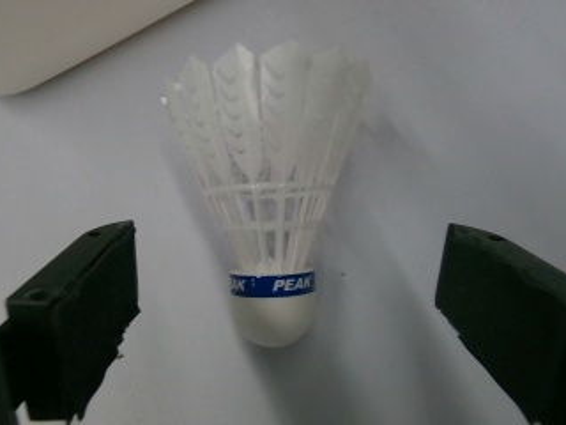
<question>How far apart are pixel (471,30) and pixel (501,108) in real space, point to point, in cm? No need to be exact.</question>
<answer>About 4 cm</answer>
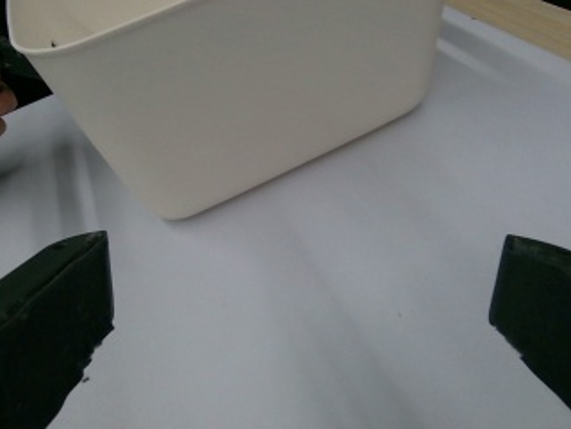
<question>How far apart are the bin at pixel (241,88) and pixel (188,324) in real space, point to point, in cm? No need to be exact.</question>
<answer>About 15 cm</answer>
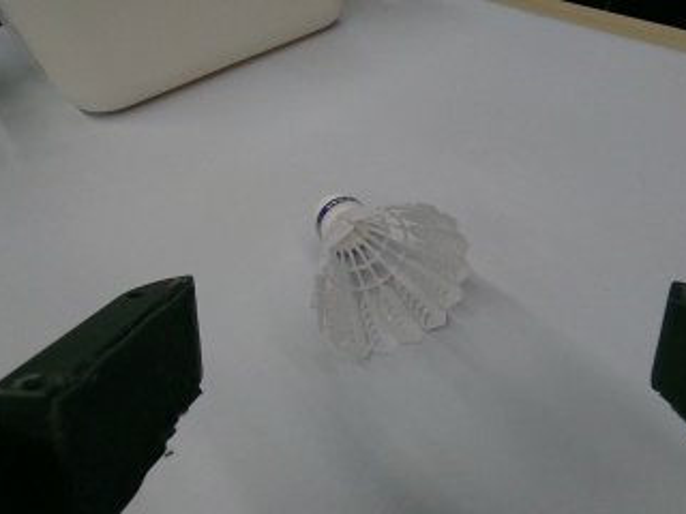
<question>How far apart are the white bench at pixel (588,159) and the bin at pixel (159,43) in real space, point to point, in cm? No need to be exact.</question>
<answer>About 29 cm</answer>
